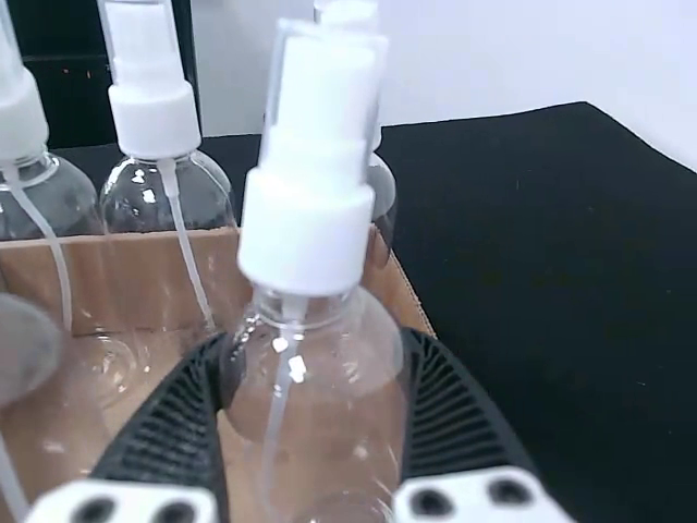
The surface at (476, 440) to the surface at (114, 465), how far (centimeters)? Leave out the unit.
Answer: 6.2
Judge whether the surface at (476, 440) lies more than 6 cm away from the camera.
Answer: Yep.
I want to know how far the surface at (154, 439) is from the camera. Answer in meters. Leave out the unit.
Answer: 0.090
